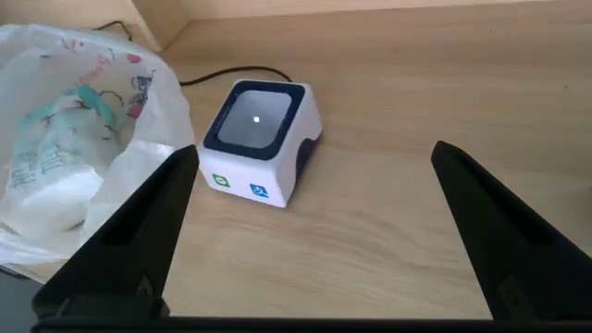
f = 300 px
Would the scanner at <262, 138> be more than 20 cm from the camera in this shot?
yes

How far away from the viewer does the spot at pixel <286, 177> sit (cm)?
28.6 cm

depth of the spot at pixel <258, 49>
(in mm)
510 mm

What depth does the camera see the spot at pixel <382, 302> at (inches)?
9.2 in

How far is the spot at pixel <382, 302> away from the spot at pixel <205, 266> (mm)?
154 mm

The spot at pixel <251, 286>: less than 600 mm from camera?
yes

